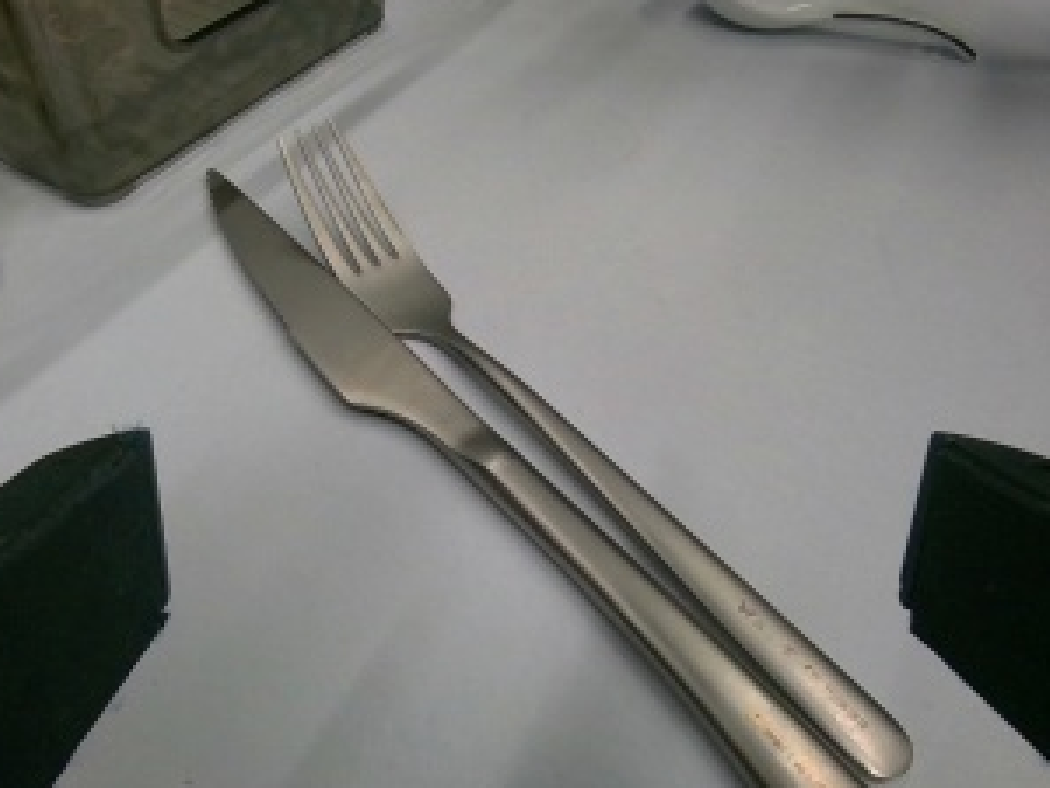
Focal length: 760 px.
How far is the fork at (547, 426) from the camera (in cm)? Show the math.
True size ≈ 22.0 cm
Endpoints: (280, 142), (880, 780)
Size in pixels = √((880 - 280)² + (780 - 142)²) = 876 px
Distance from the camera = focal length · true size / size in pixels = 760 · 22.0 / 876 = 19.1 cm
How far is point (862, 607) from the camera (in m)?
0.16
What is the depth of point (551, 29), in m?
0.31
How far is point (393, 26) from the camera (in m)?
0.29
